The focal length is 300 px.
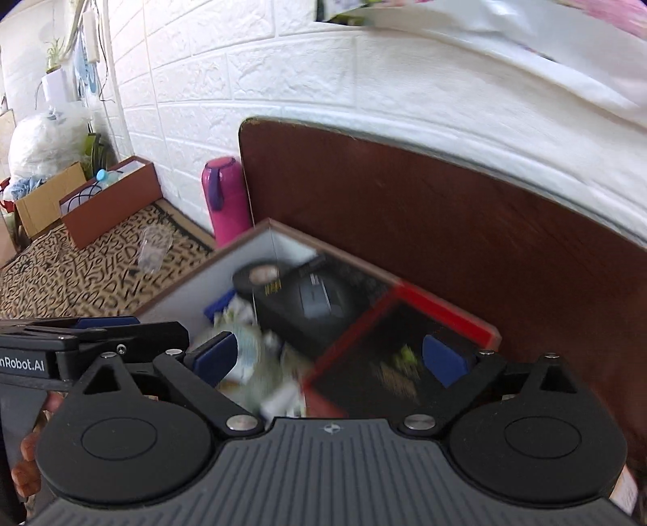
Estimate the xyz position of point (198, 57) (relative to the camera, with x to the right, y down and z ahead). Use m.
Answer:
(-0.194, -0.298, 0.337)

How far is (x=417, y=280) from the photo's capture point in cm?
28.0

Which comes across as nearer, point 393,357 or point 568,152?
point 568,152

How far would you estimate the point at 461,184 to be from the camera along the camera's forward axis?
204 millimetres

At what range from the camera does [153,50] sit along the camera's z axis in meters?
0.40

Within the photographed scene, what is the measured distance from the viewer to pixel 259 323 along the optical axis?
29.1cm

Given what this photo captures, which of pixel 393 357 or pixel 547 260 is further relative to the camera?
pixel 393 357

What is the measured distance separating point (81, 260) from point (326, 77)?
2.271ft

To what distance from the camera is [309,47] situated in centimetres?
23.6

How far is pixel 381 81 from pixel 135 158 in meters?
0.84

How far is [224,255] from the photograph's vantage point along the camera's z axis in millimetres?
350

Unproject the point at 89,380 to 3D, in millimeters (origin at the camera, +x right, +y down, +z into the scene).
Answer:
(-69, 34, 60)

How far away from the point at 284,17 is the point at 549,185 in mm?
284

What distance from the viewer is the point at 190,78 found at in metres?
0.38

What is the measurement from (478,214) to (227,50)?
13.59 inches

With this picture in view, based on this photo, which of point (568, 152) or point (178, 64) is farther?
point (178, 64)

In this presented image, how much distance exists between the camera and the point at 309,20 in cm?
21.6

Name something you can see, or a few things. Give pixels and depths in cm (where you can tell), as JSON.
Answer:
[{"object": "pink flask", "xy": [227, 198], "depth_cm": 38.5}, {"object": "red-and-black carton", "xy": [388, 356], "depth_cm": 23.2}, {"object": "black tape roll", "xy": [259, 277]}, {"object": "clear plastic cup", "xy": [154, 247]}, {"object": "black carton", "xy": [320, 300], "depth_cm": 26.9}]
